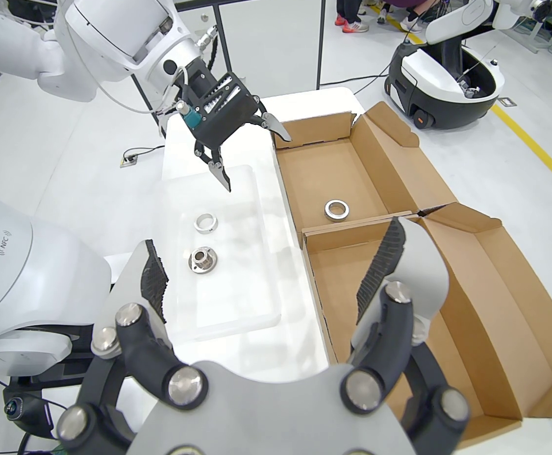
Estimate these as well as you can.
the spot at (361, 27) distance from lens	249 cm
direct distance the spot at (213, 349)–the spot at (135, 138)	188 cm
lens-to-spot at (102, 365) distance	7 cm
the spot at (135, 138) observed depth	175 cm
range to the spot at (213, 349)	39 cm
